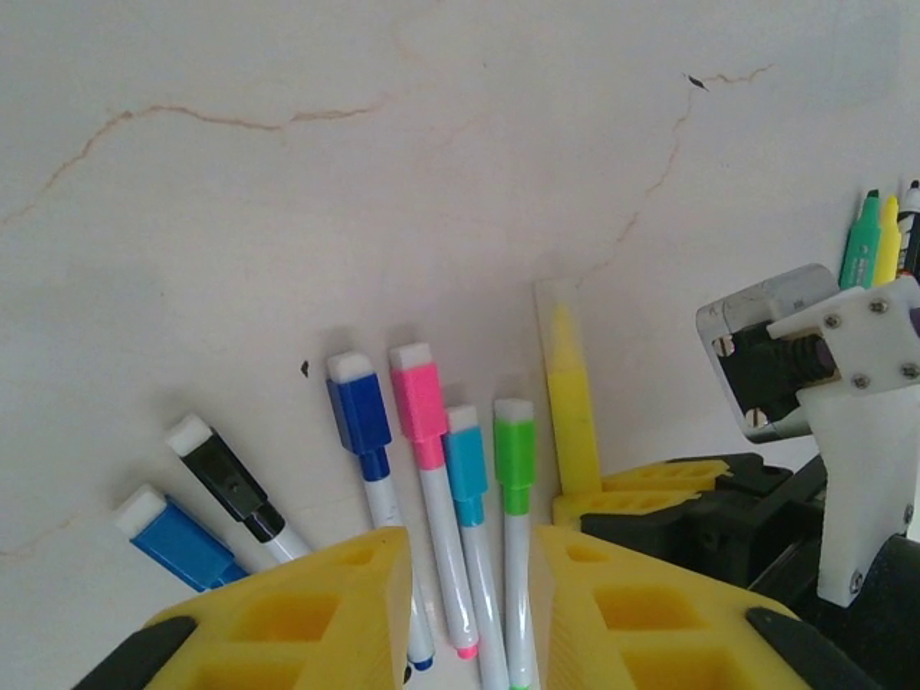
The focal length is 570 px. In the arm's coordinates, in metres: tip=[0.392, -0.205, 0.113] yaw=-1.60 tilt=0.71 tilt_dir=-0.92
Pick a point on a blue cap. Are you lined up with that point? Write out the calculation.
Blue cap: pixel (465, 453)
Going straight down, the gripper lands at: (300, 457)
Gap right in the image: about 0.053 m
Gap up in the image: about -0.004 m
Image right, in the arm's axes = (cos(yaw), sin(yaw)) = (cos(-1.60), sin(-1.60)) = (-0.029, -1.000)
Image up, in the arm's axes = (-sin(yaw), cos(yaw)) = (1.000, -0.029)
Move = gap right * image right + gap up * image up = 0.053 * (-0.029, -1.000) + (-0.004) * (1.000, -0.029) = (-0.006, -0.053) m
Target = tip + move = (0.392, -0.205) + (-0.006, -0.053) = (0.386, -0.258) m
Length of the move = sqrt((-0.006)^2 + (-0.053)^2) = 0.053 m
Lined up (within 0.02 m)? 0.053 >= 0.02, so no
